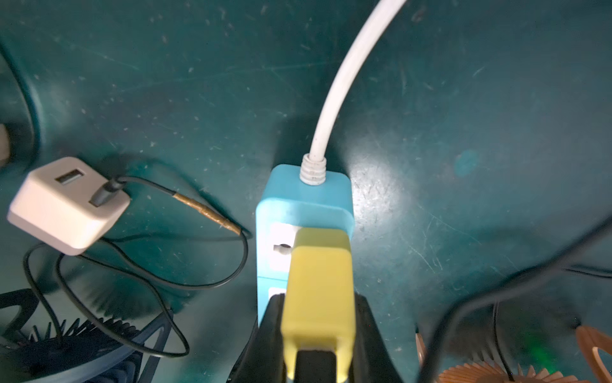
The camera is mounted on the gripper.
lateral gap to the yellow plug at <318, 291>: 3 mm to the right
